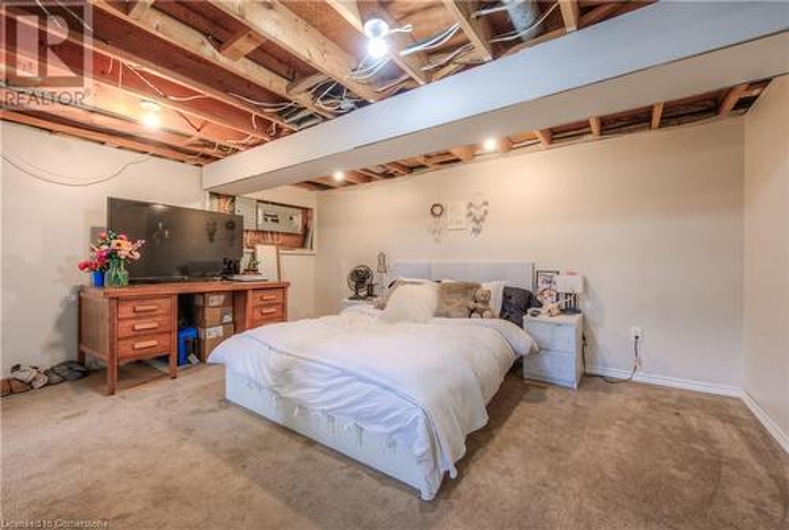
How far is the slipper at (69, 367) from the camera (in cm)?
312.5
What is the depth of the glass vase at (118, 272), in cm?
298.2
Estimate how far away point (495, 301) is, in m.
3.363
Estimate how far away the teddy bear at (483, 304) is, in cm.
313.9
